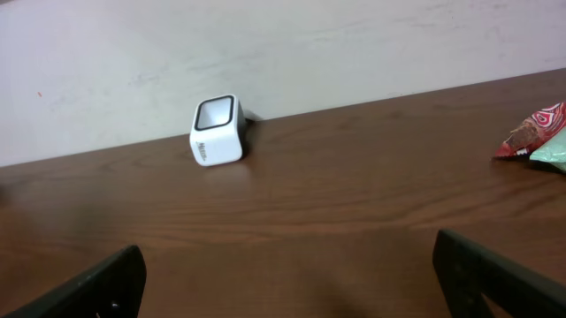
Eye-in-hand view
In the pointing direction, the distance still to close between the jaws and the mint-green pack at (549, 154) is 21 cm.
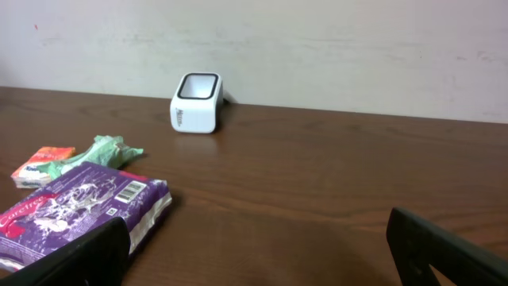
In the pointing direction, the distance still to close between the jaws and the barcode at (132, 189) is 16 cm.
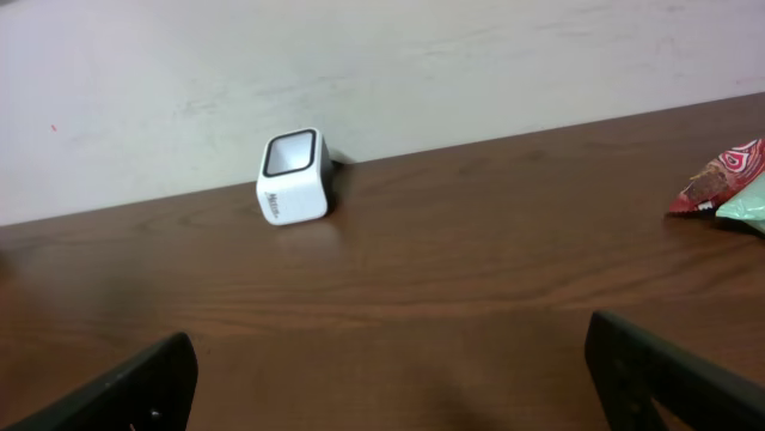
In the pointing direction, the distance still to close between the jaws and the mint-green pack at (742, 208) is 21 cm.
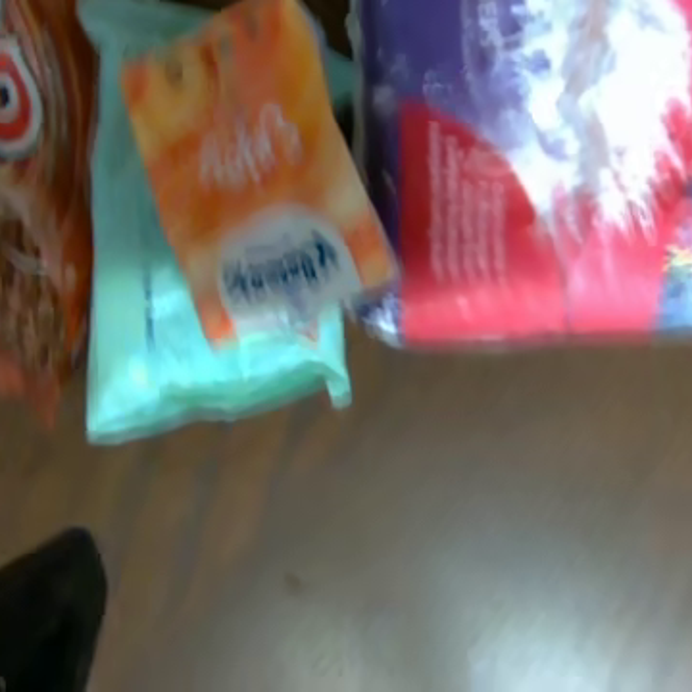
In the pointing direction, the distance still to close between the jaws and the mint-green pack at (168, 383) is 8 cm.
